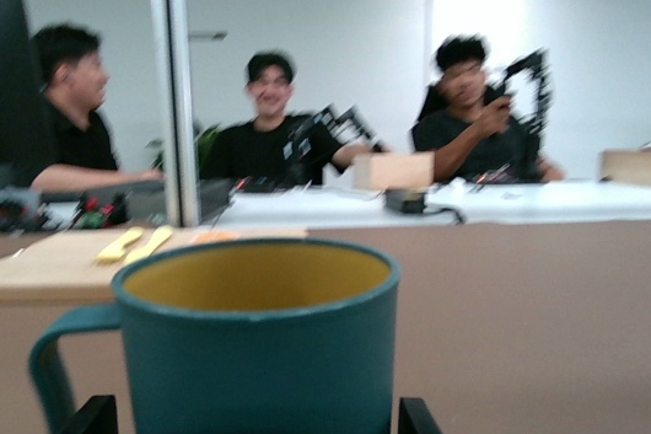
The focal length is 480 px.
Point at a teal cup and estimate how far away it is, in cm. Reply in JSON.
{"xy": [257, 342], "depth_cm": 9.6}
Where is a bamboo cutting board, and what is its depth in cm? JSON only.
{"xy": [53, 272], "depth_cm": 44.1}
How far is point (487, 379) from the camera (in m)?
0.265
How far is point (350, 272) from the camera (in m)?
0.150
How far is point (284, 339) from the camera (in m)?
0.097
